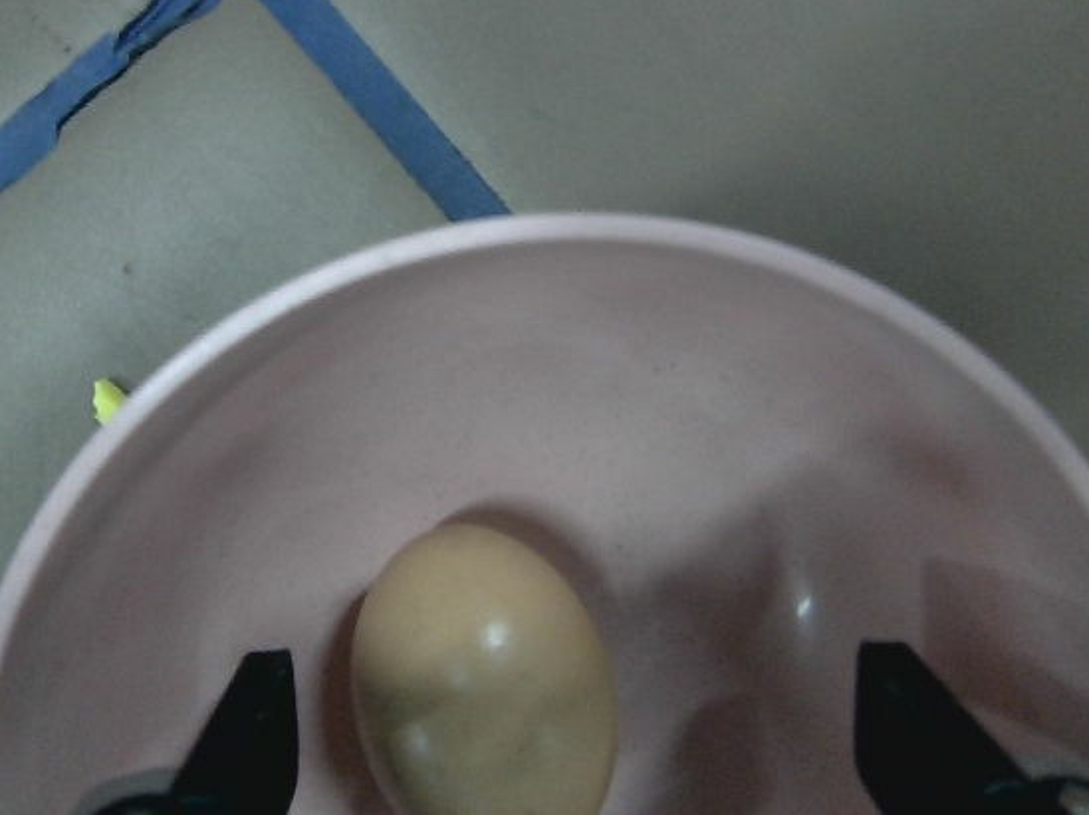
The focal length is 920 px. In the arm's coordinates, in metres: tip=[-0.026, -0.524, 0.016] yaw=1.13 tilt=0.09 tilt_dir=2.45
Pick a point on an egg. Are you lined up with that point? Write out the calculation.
Egg: at (483, 675)
Spot straight below the gripper: (568, 672)
Offset right in the image ≈ -0.014 m
Offset up in the image ≈ 0.006 m
Image right, in the arm's axes = (cos(yaw), sin(yaw)) = (cos(1.13), sin(1.13)) = (0.427, 0.904)
Image up, in the arm's axes = (-sin(yaw), cos(yaw)) = (-0.904, 0.427)
Move = offset right · image right + offset up · image up = -0.014 · (0.427, 0.904) + 0.006 · (-0.904, 0.427) = (-0.011, -0.010) m
Goal = tip + move = (-0.026, -0.524) + (-0.011, -0.010) = (-0.037, -0.534) m
Length of the move = √((-0.011)² + (-0.010)²) = 0.015 m
Lined up (within 0.02 m)? 0.015 < 0.02, so yes
